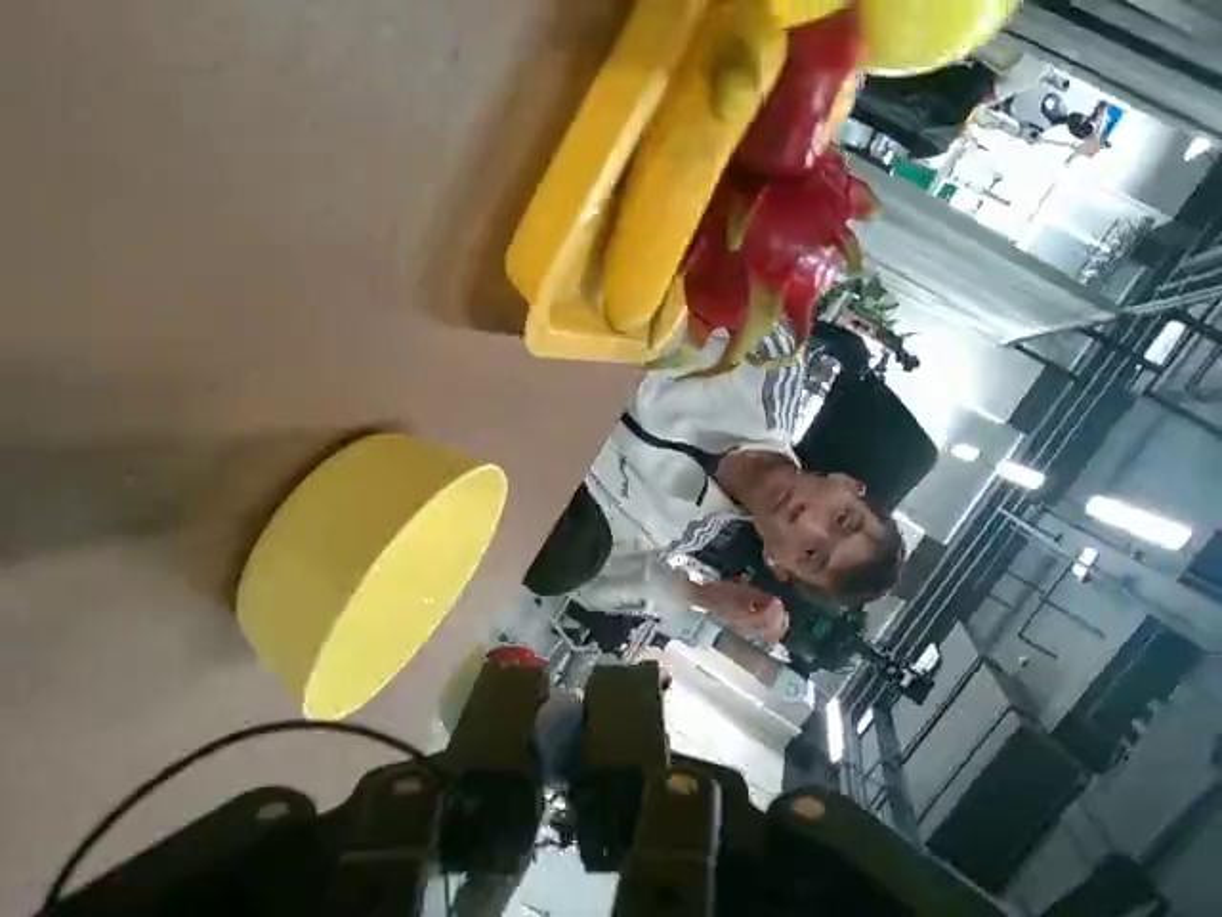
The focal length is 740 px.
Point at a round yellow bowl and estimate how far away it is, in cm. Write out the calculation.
Location: (371, 549)
Endpoints: (277, 674), (445, 449)
Span in the image = √((445 − 277)² + (674 − 449)²) = 281 px
Physical span ≈ 9.8 cm
Distance from the camera = focal length × physical span ÷ span in the image = 740 × 9.8 ÷ 281 = 25.8 cm
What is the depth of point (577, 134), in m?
0.280
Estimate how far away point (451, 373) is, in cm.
32.3
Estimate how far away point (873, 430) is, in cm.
125.6
